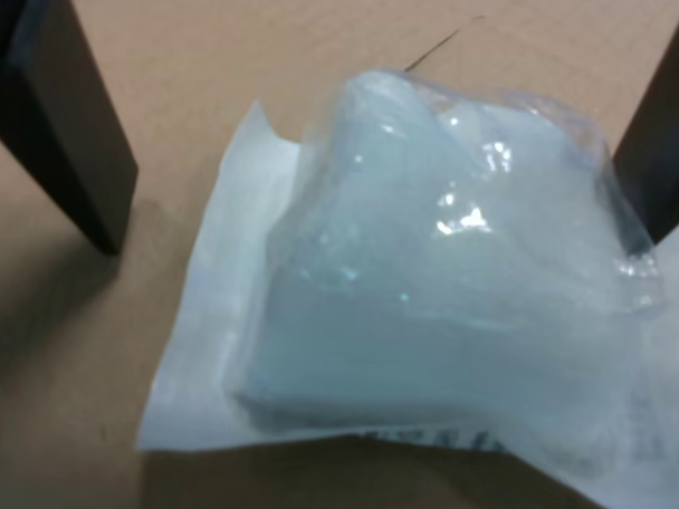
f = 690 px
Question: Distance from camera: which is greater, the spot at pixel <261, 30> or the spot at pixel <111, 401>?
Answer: the spot at pixel <261, 30>

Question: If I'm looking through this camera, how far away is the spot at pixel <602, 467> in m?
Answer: 0.10 m

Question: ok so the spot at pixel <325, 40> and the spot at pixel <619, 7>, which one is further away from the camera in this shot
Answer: the spot at pixel <619, 7>

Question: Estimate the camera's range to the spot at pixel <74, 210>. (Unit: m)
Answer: 0.10 m

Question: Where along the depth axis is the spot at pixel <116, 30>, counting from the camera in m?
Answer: 0.16 m

